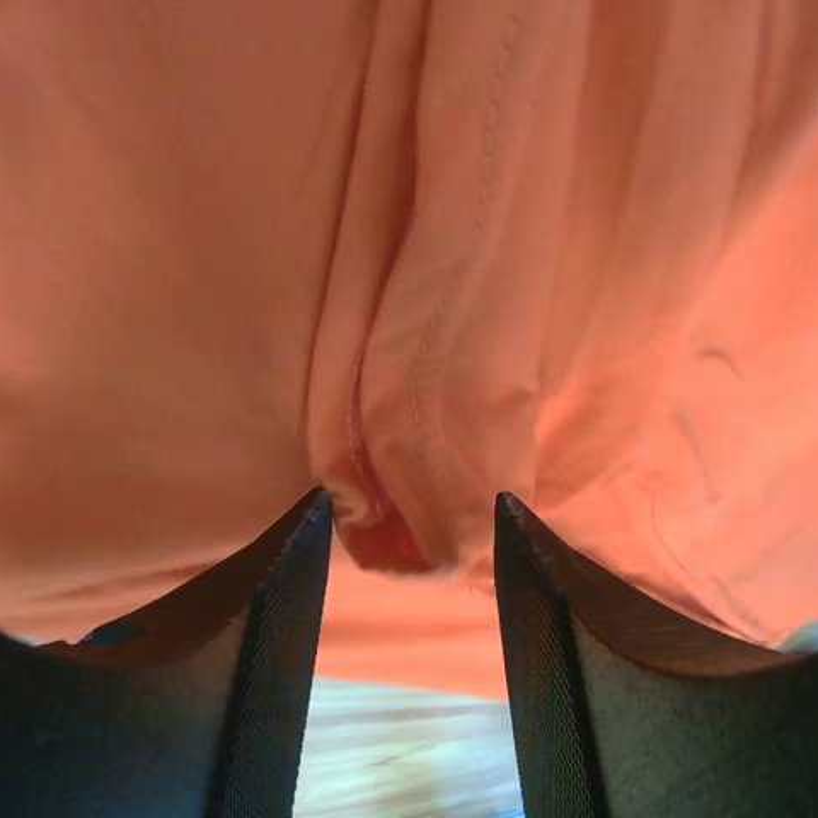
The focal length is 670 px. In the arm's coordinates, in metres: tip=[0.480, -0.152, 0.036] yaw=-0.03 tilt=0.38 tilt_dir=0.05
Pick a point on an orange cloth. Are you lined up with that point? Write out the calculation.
Orange cloth: pixel (205, 259)
Spot straight below the gripper: (405, 495)
Offset right in the picture ~ -0.029 m
Offset up in the picture ~ 0.060 m
Picture right, in the arm's axes = (cos(yaw), sin(yaw)) = (cos(-0.03), sin(-0.03)) = (1.000, -0.030)
Picture up, in the arm's axes = (-sin(yaw), cos(yaw)) = (0.030, 1.000)
Move = offset right * picture right + offset up * picture up = -0.029 * (1.000, -0.030) + 0.060 * (0.030, 1.000) = (-0.027, 0.061) m
New position = tip + move = (0.480, -0.152) + (-0.027, 0.061) = (0.453, -0.091) m
Length of the move = sqrt((-0.027)**2 + 0.061**2) = 0.067 m
Lined up (within 0.02 m)? 0.067 >= 0.02, so no
